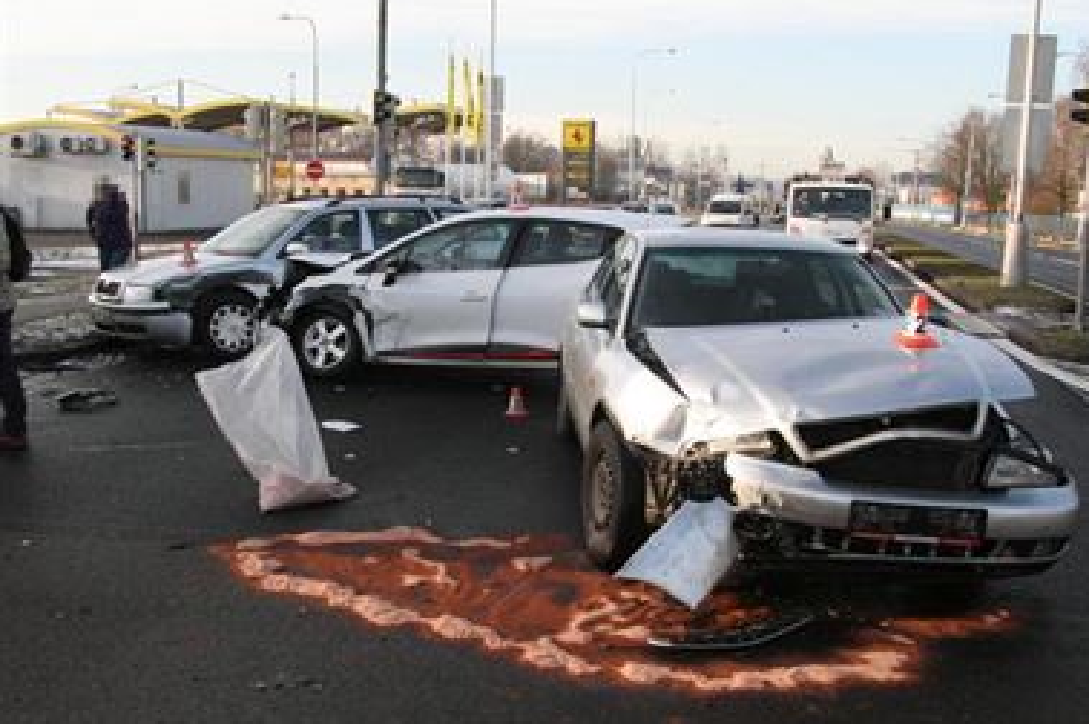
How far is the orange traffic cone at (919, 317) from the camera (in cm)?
578.3
